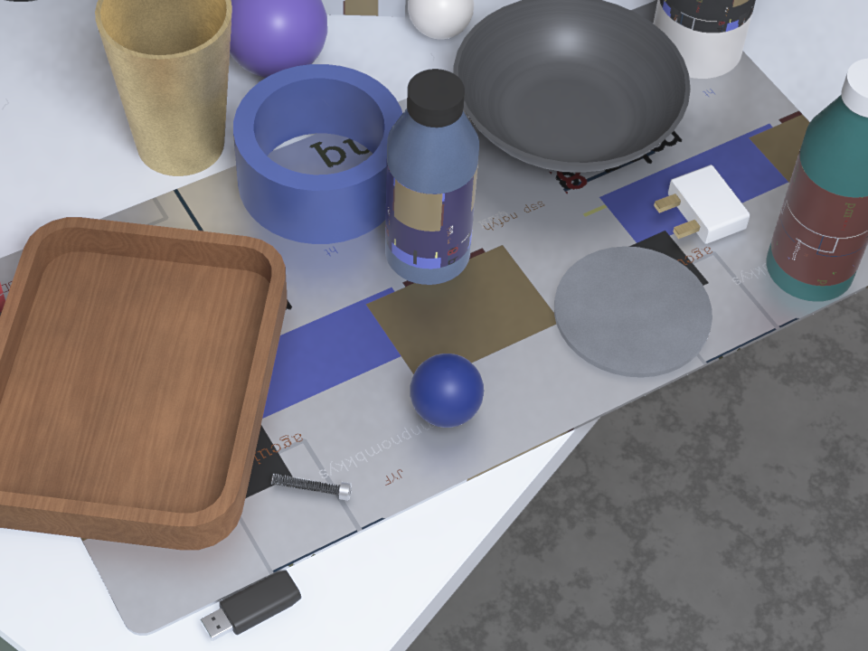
- the bottle at <430, 181> grip opening: 4.9 centimeters
- the ball at <447, 390> aperture needed: 3.9 centimeters
- the bottle at <430, 181> depth from viewpoint: 89.0 centimeters
